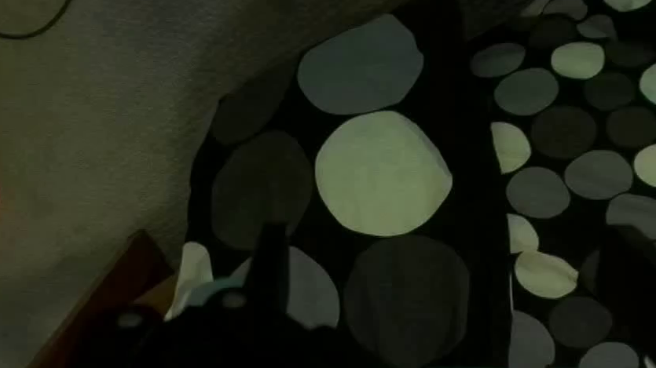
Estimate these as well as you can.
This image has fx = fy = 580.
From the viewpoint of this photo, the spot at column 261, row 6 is 117 centimeters away.
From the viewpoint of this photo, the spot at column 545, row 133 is 53 centimeters away.
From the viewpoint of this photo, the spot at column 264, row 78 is 59 centimeters away.
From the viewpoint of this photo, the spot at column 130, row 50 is 119 centimeters away.
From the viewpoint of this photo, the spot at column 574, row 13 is 55 centimeters away.
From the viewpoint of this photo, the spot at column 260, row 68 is 120 centimeters away.
